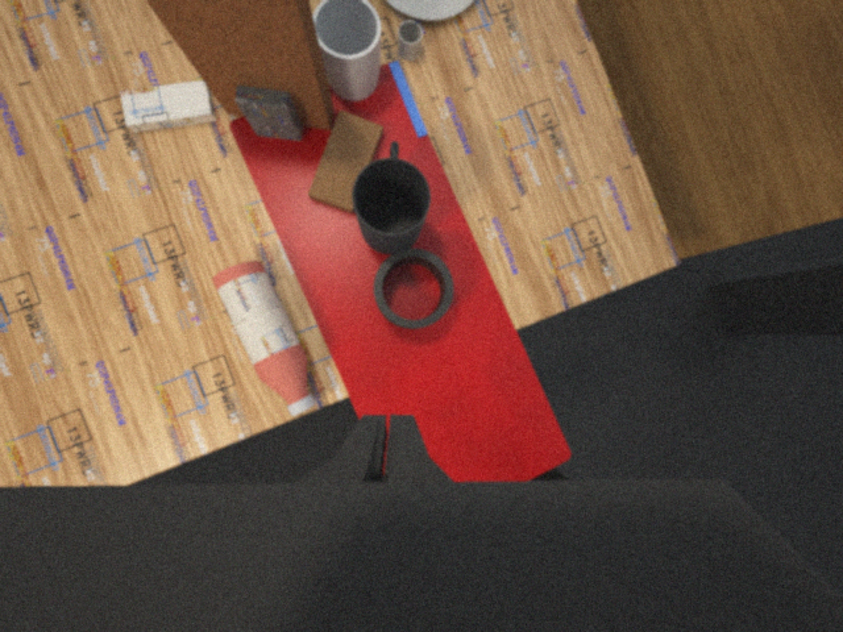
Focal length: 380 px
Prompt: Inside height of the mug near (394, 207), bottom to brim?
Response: 10.4 cm.

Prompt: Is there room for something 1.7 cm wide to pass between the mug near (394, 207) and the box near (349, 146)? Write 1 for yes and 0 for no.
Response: 0

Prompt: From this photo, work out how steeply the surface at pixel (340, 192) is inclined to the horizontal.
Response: 0 deg.

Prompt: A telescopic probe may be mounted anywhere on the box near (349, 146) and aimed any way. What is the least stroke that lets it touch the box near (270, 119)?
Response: 3.6 cm.

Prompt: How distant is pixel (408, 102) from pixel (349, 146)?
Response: 10.6 cm.

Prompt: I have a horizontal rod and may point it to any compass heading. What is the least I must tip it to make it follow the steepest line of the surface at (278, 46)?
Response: 90 deg.

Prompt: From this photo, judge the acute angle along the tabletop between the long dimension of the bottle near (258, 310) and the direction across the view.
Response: 64 deg.

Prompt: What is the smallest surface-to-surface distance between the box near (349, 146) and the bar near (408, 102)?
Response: 4.2 cm.

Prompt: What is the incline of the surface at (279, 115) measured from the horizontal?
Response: 90 deg.

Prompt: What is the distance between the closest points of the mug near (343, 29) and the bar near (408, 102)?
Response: 1.8 cm.

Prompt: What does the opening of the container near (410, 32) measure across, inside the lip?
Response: 2.8 cm.

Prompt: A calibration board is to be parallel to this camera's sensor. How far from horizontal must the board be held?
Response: 6 deg.

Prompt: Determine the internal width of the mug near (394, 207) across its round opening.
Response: 7.9 cm.

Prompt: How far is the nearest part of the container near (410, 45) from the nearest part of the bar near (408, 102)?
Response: 0.9 cm.

